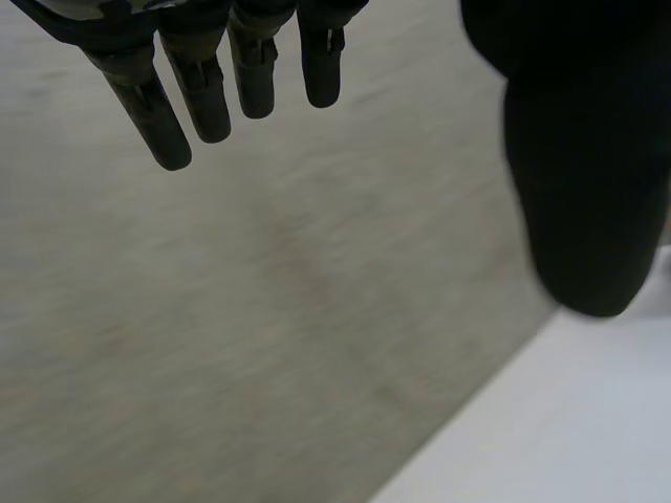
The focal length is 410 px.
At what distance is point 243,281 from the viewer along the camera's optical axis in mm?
634

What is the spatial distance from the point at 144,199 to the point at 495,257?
64.0 cm

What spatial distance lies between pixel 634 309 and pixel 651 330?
3.46 inches

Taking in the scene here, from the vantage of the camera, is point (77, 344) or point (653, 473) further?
point (77, 344)

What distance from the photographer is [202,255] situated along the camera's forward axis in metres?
0.621

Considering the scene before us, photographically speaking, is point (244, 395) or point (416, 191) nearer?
point (244, 395)

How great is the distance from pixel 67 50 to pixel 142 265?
0.354 meters

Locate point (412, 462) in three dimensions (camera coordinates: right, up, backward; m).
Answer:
(0.120, -0.327, -0.643)

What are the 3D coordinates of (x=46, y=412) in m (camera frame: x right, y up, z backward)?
(-0.364, -0.198, -0.512)

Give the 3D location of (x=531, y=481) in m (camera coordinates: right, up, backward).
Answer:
(0.218, -0.254, -0.457)

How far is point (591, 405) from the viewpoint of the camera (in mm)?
511

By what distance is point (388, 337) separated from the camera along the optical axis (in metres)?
0.695

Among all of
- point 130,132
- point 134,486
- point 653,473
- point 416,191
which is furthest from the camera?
point 416,191

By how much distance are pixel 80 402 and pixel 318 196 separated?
0.456m

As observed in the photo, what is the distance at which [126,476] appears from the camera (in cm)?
52.5

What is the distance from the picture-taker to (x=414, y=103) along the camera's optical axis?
831 millimetres

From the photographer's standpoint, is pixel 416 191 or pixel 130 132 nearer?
pixel 130 132

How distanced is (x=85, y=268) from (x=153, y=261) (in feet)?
0.286

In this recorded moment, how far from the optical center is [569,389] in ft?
1.866

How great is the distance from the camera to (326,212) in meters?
0.708

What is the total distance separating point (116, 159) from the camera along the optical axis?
24.02 inches

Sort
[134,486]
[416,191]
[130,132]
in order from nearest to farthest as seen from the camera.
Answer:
[134,486] → [130,132] → [416,191]

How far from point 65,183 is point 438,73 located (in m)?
0.728
